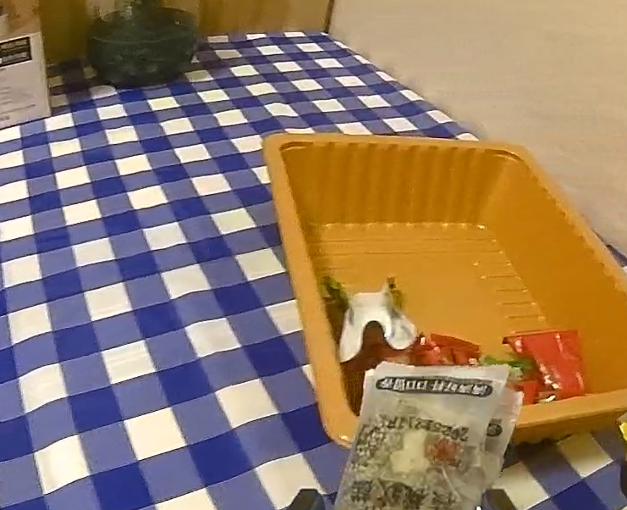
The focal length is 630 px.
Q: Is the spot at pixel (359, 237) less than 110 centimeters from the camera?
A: Yes
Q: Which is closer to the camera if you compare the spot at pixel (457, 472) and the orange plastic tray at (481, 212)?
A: The spot at pixel (457, 472)
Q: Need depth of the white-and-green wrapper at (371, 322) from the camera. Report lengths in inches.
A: Approx. 13.2 inches
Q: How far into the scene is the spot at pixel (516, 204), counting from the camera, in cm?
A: Approx. 47.8 centimeters
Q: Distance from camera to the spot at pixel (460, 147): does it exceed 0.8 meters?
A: No
